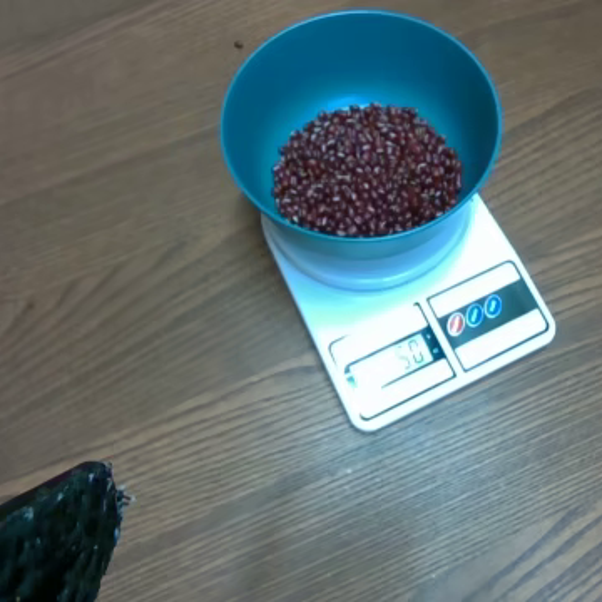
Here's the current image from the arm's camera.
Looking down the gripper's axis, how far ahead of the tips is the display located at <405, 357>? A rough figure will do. 23 cm.
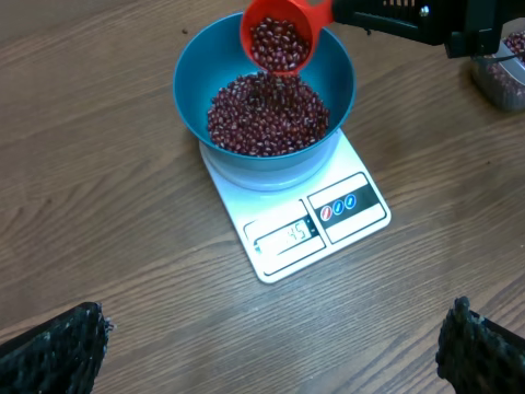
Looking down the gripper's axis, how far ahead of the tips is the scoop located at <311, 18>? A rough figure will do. 23 cm.
